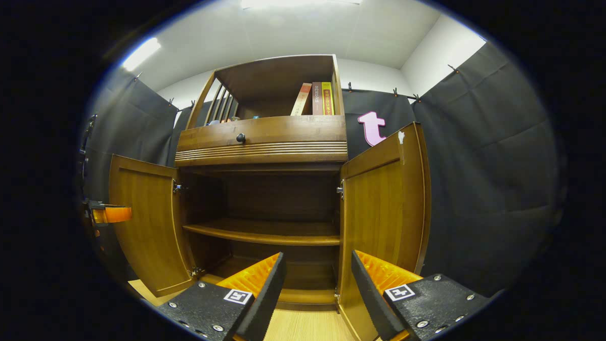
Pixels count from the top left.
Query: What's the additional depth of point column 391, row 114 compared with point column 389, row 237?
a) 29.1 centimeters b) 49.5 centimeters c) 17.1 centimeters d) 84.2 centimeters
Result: d) 84.2 centimeters
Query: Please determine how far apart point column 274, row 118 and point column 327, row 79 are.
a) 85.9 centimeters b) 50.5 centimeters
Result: b) 50.5 centimeters
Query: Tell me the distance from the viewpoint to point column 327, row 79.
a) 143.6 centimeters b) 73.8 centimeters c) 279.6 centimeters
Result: b) 73.8 centimeters
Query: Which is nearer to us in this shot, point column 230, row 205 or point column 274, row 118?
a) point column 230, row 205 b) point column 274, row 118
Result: b) point column 274, row 118
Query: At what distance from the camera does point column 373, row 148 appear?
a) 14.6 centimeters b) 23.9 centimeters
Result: b) 23.9 centimeters
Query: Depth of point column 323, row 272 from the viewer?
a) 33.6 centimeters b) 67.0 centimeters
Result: b) 67.0 centimeters
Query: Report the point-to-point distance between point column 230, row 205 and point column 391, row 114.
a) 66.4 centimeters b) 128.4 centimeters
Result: b) 128.4 centimeters
